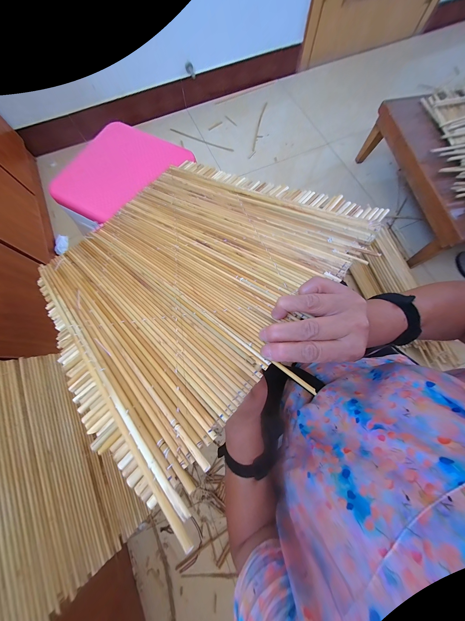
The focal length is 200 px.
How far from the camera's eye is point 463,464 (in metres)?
0.156

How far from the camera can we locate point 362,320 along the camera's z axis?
0.174 metres

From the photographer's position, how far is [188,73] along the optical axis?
101.1cm

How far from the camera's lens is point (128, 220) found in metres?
0.395

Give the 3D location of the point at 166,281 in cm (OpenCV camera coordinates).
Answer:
(-9.1, -3.9, 27.6)

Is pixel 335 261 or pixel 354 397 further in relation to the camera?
pixel 354 397

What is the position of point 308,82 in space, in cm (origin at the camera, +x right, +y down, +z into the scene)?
(44.0, -131.4, 116.8)

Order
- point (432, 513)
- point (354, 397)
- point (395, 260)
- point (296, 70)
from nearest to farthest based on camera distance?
point (432, 513) → point (354, 397) → point (395, 260) → point (296, 70)

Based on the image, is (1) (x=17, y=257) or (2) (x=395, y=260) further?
(2) (x=395, y=260)

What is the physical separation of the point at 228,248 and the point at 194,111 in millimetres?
1375

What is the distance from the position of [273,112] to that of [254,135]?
19.3cm

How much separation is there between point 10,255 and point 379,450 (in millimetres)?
994

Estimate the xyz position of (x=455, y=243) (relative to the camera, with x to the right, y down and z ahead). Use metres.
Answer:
(0.781, -0.236, 0.709)

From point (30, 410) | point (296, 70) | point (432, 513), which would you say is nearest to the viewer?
point (432, 513)

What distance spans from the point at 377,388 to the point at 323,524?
165 mm

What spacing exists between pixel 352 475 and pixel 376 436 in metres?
0.048

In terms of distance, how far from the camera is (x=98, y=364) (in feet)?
0.723

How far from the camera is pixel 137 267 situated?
30.8 centimetres

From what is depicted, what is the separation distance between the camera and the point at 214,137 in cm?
108.0

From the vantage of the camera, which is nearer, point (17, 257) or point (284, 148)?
point (17, 257)

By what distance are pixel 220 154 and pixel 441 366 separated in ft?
4.418

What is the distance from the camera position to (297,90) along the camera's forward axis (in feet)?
3.797

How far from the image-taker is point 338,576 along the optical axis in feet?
0.569
